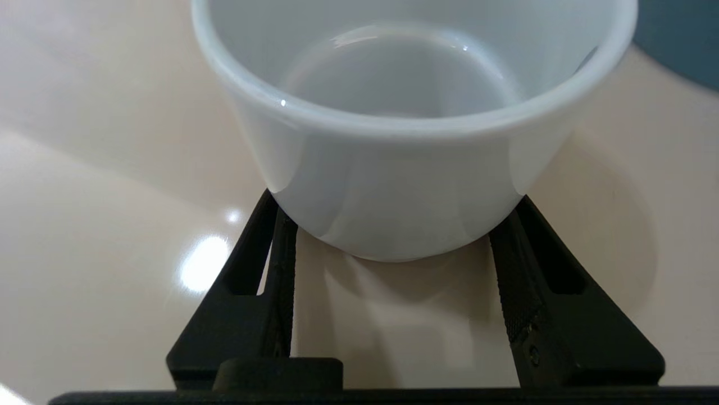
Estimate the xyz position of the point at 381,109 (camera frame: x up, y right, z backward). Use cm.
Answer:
(3.5, 0.8, -13.8)

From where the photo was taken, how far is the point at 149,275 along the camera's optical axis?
133 mm

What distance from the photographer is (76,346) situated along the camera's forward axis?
12.6cm

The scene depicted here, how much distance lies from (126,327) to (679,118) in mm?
215

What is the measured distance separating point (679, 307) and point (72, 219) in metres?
0.218

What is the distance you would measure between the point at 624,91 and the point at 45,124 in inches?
9.93

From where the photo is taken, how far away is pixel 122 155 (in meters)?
0.157

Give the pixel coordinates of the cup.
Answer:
(404, 169)

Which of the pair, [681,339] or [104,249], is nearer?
[681,339]

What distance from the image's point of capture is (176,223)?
0.463 feet

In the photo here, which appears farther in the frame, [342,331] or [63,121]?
[63,121]

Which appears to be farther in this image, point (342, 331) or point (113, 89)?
point (113, 89)

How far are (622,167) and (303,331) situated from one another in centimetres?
12.6

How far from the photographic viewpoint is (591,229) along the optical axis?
0.123m

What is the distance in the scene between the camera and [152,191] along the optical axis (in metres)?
0.148

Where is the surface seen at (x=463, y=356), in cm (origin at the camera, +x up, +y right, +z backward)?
(-4.7, 3.1, -11.2)

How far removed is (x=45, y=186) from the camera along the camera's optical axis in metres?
0.155

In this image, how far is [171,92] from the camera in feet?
0.555
